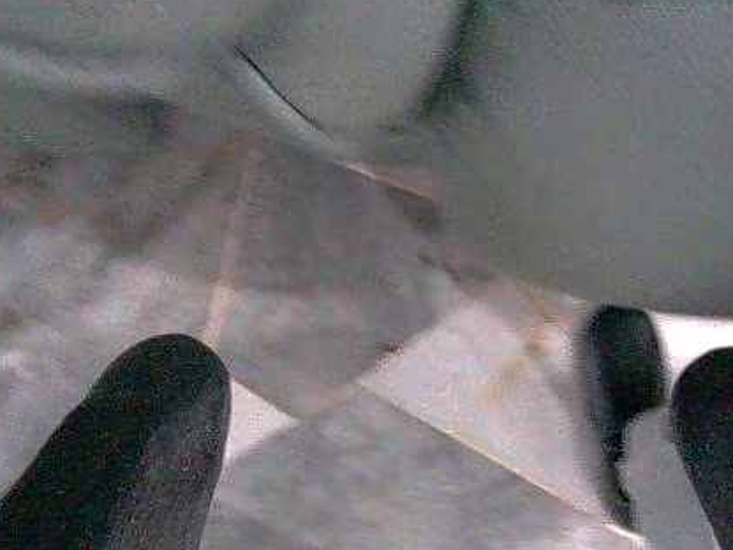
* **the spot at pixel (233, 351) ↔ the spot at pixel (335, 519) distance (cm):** 18.3
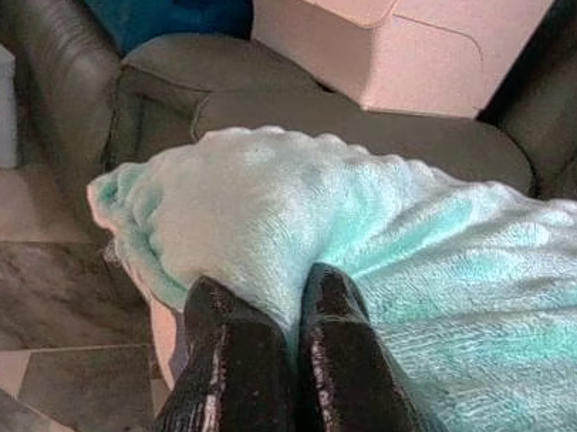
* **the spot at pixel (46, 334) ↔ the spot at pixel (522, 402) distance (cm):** 109.2
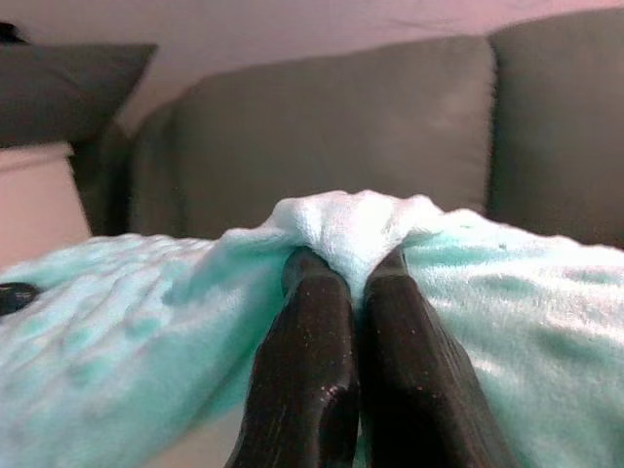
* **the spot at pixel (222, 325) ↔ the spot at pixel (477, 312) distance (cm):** 6.3
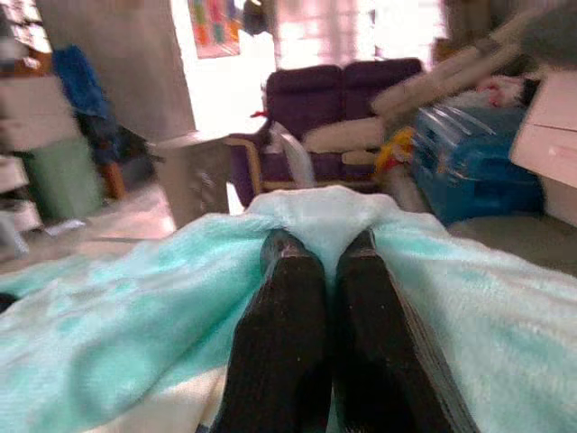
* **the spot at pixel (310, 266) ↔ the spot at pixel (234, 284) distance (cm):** 4.0
